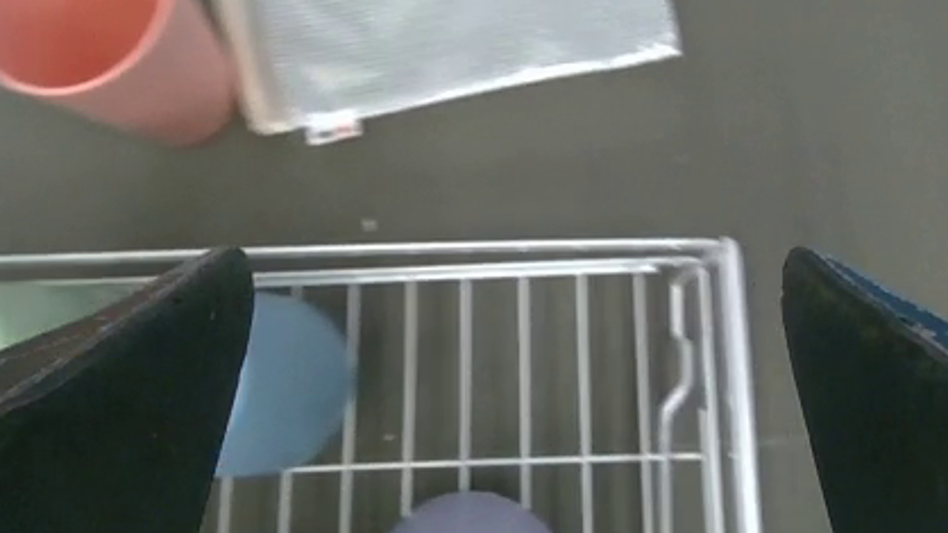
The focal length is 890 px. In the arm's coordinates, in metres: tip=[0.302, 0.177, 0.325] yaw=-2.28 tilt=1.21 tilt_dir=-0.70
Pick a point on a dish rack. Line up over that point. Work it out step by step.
Dish rack: pixel (561, 377)
Going straight down, the gripper lands at: (542, 394)
Gap right in the image ≈ 0.009 m
Gap up in the image ≈ 0.008 m
Image right, in the arm's axes = (cos(yaw), sin(yaw)) = (cos(-2.28), sin(-2.28)) = (-0.651, -0.759)
Image up, in the arm's axes = (-sin(yaw), cos(yaw)) = (0.759, -0.651)
Move = gap right × image right + gap up × image up = 0.009 × (-0.651, -0.759) + 0.008 × (0.759, -0.651) = (0.000, -0.012) m
New position = tip + move = (0.302, 0.177) + (0.000, -0.012) = (0.302, 0.165) m
Distance to move = √(0.000² + (-0.012)²) = 0.012 m
Lined up to begin with (within 0.02 m)? 0.012 < 0.02, so yes
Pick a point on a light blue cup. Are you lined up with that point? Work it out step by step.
Light blue cup: pixel (293, 391)
Going straight down, the gripper lands at: (542, 394)
Gap right in the image ≈ -0.092 m
Gap up in the image ≈ -0.006 m
Image right, in the arm's axes = (cos(yaw), sin(yaw)) = (cos(-2.28), sin(-2.28)) = (-0.651, -0.759)
Image up, in the arm's axes = (-sin(yaw), cos(yaw)) = (0.759, -0.651)
Move = gap right × image right + gap up × image up = -0.092 × (-0.651, -0.759) + (-0.006) × (0.759, -0.651) = (0.055, 0.074) m
New position = tip + move = (0.302, 0.177) + (0.055, 0.074) = (0.357, 0.251) m
Distance to move = √(0.055² + 0.074²) = 0.092 m
Lined up (within 0.02 m)? 0.092 ≥ 0.02, so no
